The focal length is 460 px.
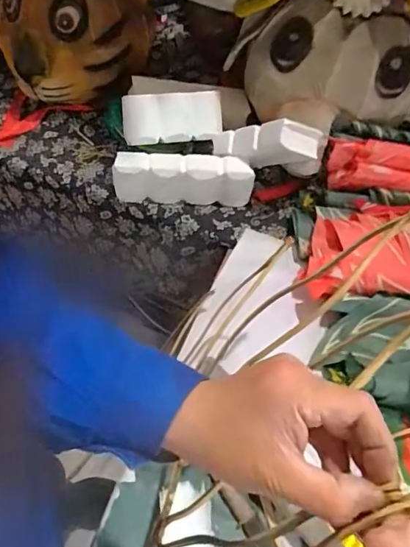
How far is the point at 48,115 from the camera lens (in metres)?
1.077

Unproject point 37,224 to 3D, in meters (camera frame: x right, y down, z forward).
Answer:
(-0.456, -0.133, 1.193)

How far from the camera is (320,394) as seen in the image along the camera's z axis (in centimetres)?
28.3

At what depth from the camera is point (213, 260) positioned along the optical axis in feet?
3.232

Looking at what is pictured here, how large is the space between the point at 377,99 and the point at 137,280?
0.644m

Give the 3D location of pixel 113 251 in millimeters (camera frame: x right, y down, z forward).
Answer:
(-231, -58, 1127)

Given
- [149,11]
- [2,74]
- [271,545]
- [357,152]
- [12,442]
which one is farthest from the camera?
[2,74]

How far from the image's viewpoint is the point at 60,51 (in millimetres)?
958

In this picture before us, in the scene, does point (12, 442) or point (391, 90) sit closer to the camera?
point (12, 442)

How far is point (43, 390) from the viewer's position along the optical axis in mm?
321

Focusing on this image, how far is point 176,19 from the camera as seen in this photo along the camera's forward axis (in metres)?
1.316

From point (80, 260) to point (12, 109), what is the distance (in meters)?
0.434

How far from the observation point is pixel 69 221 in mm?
1115

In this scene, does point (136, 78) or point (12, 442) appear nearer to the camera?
point (12, 442)

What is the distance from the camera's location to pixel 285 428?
0.286 m

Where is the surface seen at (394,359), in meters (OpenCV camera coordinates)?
(0.299, 0.133, 0.810)

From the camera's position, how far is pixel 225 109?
1056 mm

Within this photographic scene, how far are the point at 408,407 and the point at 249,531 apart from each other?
30.8 centimetres

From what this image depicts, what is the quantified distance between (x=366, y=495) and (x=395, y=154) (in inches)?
28.68

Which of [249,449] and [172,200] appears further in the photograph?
[172,200]

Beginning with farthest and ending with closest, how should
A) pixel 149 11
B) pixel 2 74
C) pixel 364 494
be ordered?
pixel 2 74
pixel 149 11
pixel 364 494

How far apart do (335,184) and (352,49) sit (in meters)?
0.242

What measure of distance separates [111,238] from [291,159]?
1.528 feet
